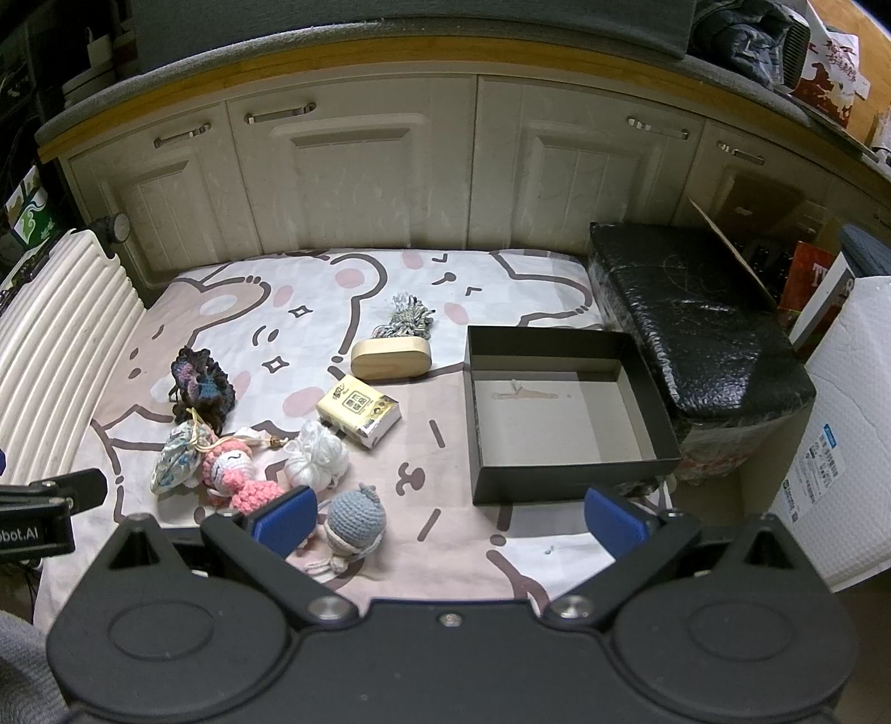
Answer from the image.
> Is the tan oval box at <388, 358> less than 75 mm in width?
yes
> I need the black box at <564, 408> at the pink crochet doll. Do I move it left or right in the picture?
left
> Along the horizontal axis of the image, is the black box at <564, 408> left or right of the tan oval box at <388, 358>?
right
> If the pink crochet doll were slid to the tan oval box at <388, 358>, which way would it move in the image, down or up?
up
